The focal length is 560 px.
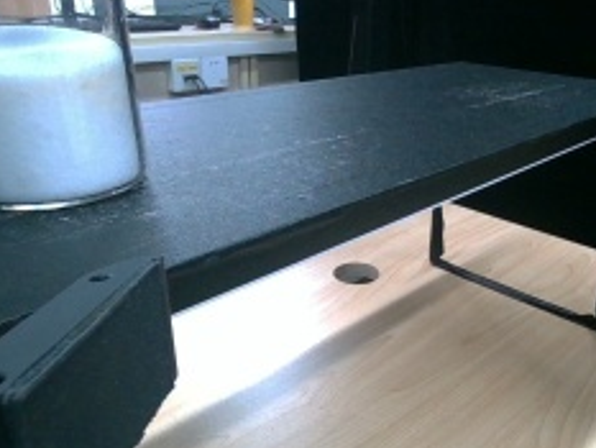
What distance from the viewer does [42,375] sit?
0.215 ft

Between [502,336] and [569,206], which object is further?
[569,206]

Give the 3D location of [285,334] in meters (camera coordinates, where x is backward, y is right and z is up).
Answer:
(-0.576, -0.012, -0.114)

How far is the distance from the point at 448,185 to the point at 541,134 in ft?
0.305

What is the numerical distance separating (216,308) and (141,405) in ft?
1.811

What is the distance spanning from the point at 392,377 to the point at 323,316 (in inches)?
4.97

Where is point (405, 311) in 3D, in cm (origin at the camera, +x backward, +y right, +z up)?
(-60.8, 12.0, -9.7)

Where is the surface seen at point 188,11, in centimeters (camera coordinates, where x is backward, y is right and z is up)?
(-204.5, -37.9, 74.7)

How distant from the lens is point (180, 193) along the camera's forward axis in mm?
202

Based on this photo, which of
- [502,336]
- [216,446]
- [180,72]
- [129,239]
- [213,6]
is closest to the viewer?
[129,239]

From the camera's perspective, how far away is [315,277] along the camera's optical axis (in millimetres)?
691

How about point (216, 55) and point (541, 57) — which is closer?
point (541, 57)

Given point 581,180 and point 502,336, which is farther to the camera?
point 581,180

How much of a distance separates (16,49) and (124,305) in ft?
0.384

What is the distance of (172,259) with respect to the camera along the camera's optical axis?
0.144 metres

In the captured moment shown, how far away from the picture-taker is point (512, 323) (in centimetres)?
57.1

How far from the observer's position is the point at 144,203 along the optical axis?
0.193 meters

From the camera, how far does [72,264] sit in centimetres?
13.9

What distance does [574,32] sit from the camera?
1.273 meters

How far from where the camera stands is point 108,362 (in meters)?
0.079

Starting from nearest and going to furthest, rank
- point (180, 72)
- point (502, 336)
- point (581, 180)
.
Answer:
point (502, 336) → point (581, 180) → point (180, 72)

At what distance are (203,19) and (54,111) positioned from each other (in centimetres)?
187.3
